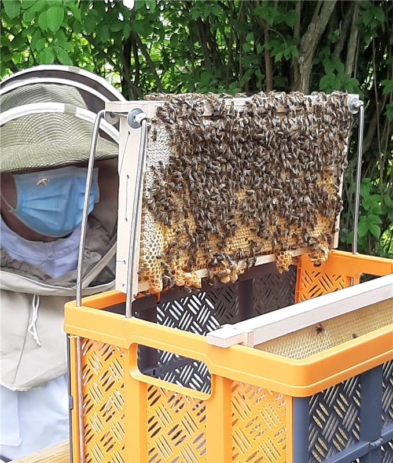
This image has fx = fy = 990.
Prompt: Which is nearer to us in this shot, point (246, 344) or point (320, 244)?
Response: point (246, 344)

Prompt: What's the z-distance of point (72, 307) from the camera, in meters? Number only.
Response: 1.39

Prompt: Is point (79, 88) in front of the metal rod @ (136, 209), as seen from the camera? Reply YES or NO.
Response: NO.

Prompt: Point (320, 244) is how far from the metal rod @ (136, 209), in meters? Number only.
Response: 0.43

